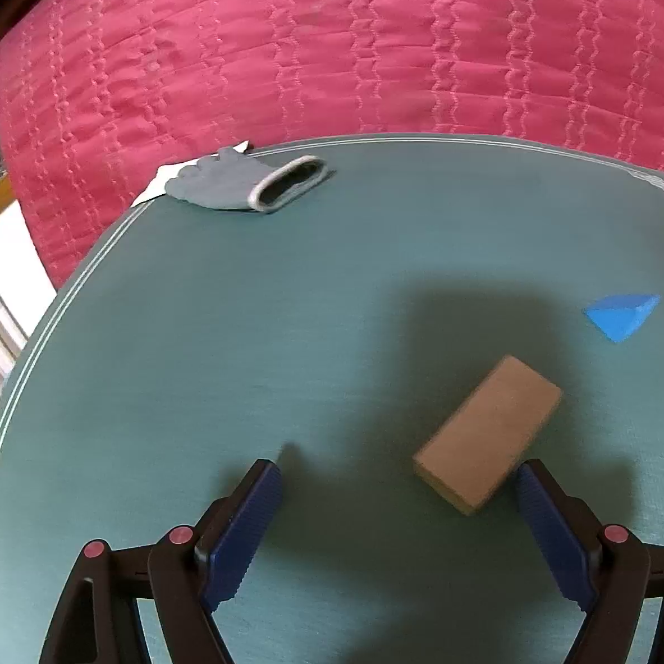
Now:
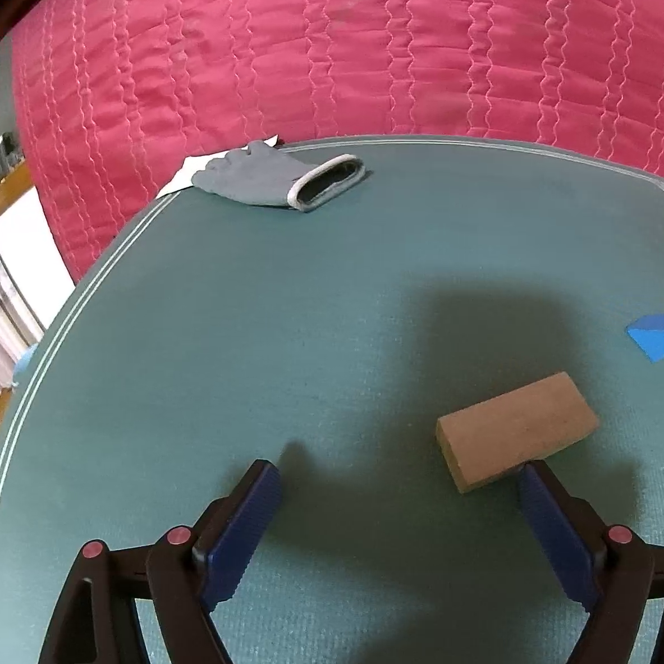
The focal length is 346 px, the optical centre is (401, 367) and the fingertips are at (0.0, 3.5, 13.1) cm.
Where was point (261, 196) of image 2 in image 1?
[229, 201]
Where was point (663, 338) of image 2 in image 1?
[622, 317]
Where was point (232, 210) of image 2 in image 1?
[203, 216]
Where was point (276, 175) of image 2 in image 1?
[243, 180]
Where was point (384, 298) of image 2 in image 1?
[359, 299]
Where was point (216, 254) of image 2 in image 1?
[186, 259]
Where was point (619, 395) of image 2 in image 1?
[578, 378]
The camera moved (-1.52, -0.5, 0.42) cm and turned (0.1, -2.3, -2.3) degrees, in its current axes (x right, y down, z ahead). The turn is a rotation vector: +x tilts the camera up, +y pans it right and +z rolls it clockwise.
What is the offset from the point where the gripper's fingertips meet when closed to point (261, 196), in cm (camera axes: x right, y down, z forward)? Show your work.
Same point in image 1: (229, 201)
Lens distortion: too large to triangulate
Estimated depth ≈ 23.6 cm
Right of the camera ≈ -11.2 cm
Down from the camera ≈ -13.7 cm
From the fingertips = (right, down, depth) − fingertips = (-11.2, -13.7, 23.6) − (0.0, 3.5, 13.1) = (-11.2, -17.2, 10.5) cm
Is that point where the fingertips would close? no
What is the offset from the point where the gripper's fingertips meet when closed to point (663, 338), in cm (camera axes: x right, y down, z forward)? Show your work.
Same point in image 1: (622, 317)
Lens distortion: too large to triangulate
Estimated depth ≈ 14.0 cm
Right of the camera ≈ 13.5 cm
Down from the camera ≈ -1.5 cm
From the fingertips = (right, down, depth) − fingertips = (13.5, -1.5, 14.0) − (0.0, 3.5, 13.1) = (13.5, -5.0, 0.9) cm
Is that point where the fingertips would close? no
